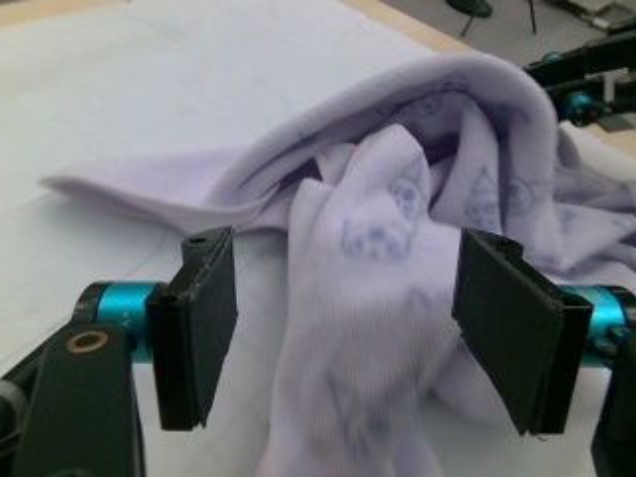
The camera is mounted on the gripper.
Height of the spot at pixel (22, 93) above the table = 0.0 inches
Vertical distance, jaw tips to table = 3.3 inches
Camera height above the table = 6.8 inches
